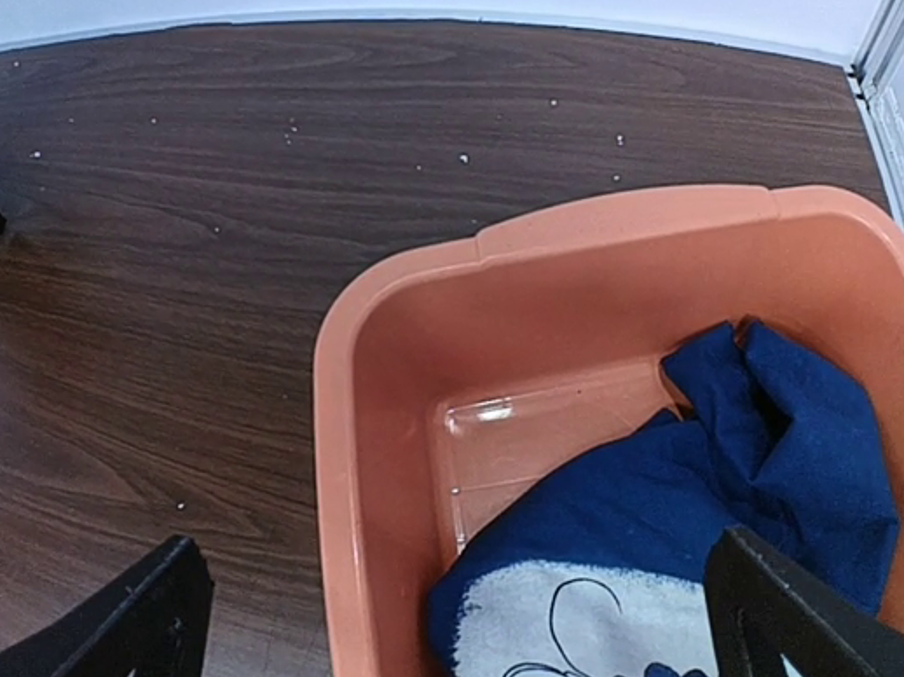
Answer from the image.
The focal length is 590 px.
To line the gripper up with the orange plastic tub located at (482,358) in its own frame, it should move 1.4 cm right and 7.5 cm down.
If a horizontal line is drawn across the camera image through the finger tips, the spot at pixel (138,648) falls below it.
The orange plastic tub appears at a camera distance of 29.1 cm.
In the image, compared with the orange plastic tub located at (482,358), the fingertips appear lower.
